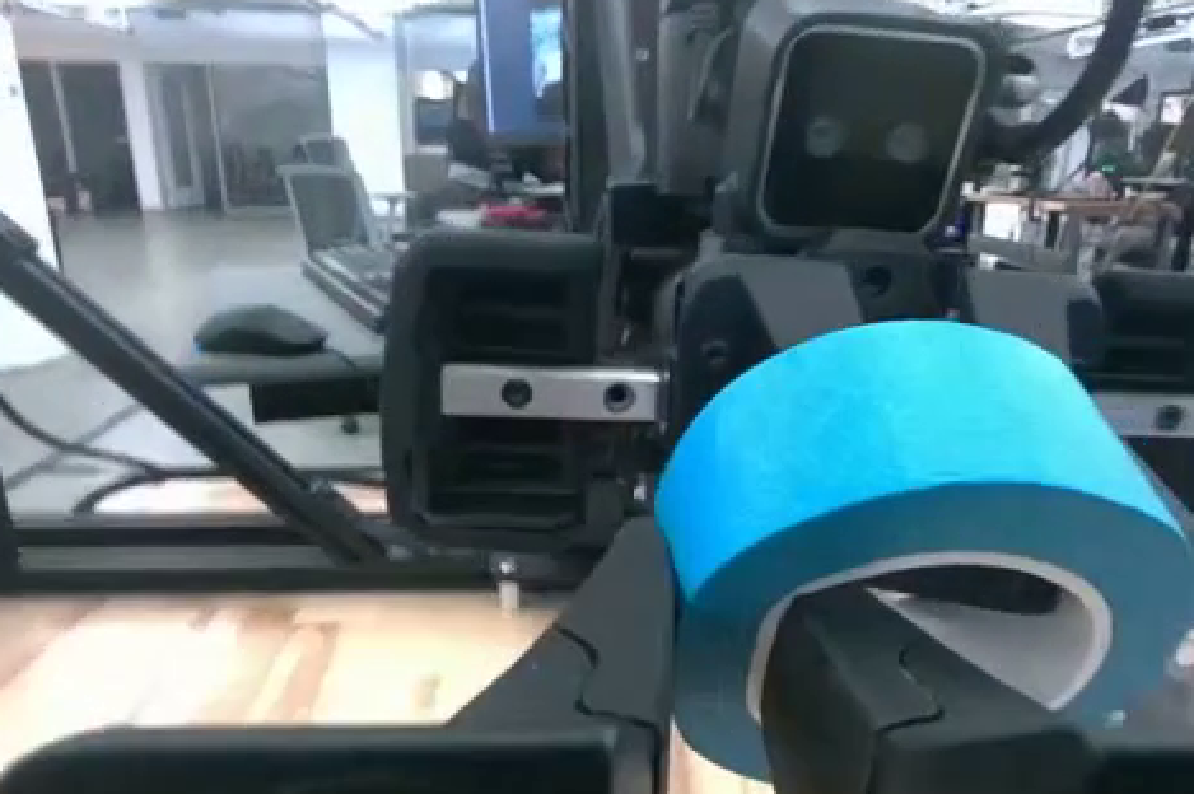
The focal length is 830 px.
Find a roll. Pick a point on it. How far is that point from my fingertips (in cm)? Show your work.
Where the fingertips would meet: at (715, 557), depth ≈ 10.9 cm
Roll: at (907, 449), depth ≈ 8.3 cm
Ahead = object depth - fingertip depth = 8.3 - 10.9 = -2.6 cm
Right of the fingertips ≈ 1.7 cm
Down from the fingertips ≈ -1.5 cm
Straight-line distance = √(ahead² + right² + down²) = √((-2.6)² + 1.7² + (-1.5)²) = 3.4 cm
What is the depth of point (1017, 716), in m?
0.061
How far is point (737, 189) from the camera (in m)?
0.190
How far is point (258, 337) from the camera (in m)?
0.777
